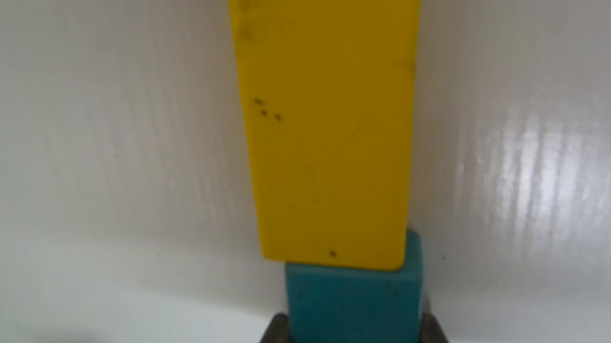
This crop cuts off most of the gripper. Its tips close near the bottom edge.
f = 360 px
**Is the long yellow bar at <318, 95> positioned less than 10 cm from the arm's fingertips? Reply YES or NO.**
YES.

